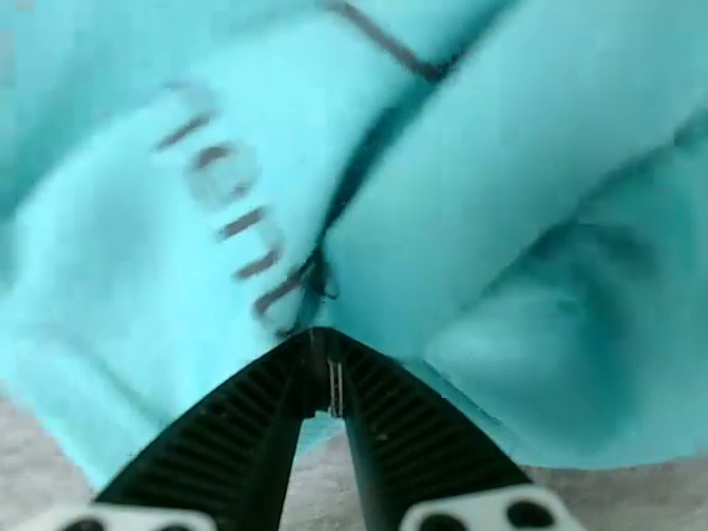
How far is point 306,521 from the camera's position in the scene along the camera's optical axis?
0.188m

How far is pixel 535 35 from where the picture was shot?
0.104m

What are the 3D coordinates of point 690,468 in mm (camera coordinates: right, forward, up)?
(108, 179, -65)

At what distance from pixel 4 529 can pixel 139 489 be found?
0.149m

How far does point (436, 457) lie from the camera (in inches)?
3.50

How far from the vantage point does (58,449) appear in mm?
173

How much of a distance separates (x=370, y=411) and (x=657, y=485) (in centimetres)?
13.4

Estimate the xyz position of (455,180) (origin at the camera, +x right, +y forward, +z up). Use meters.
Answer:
(0.021, 0.114, 0.018)

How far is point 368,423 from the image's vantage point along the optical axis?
9.7 centimetres

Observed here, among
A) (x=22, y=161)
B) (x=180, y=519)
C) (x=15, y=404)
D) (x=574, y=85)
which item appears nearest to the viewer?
(x=180, y=519)

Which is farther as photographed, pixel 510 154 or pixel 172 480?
pixel 510 154

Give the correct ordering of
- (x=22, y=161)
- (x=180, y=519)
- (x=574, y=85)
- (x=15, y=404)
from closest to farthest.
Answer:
(x=180, y=519) < (x=574, y=85) < (x=22, y=161) < (x=15, y=404)

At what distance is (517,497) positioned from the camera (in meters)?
0.079

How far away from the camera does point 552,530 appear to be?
0.074m

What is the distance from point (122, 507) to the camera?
7.9 centimetres

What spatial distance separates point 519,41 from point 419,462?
0.078 m

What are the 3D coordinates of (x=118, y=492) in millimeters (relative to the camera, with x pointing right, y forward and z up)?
(-35, 82, -33)

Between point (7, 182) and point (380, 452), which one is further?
point (7, 182)

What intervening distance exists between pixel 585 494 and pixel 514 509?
125 millimetres

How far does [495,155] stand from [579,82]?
0.020 metres

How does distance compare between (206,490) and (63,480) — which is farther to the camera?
(63,480)

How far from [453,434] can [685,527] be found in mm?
151

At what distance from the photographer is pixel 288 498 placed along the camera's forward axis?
0.600 ft
